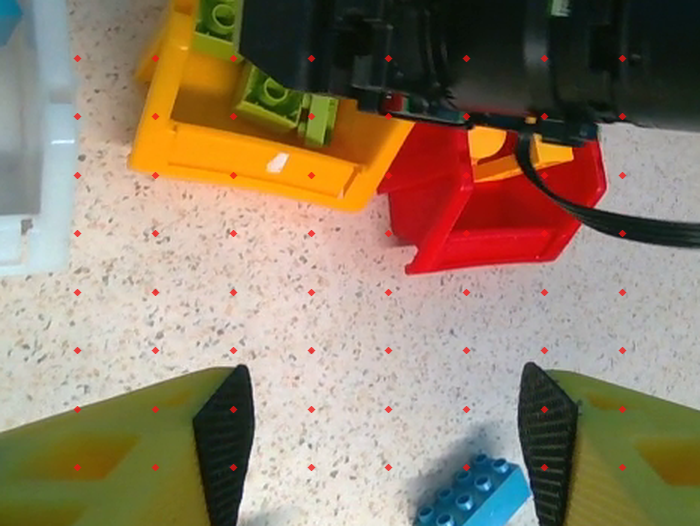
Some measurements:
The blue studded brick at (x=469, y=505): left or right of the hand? right
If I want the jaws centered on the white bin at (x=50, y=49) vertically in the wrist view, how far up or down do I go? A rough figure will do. Approximately 2 centimetres up.
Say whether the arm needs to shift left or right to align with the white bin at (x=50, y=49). Left, I think.
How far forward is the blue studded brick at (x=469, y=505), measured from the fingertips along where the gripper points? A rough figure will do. I'd say 14 centimetres.
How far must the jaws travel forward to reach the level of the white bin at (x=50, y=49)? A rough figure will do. Roughly 13 centimetres ahead of the tips.
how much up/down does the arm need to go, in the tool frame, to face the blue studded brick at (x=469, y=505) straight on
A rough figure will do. Roughly 23 centimetres down.
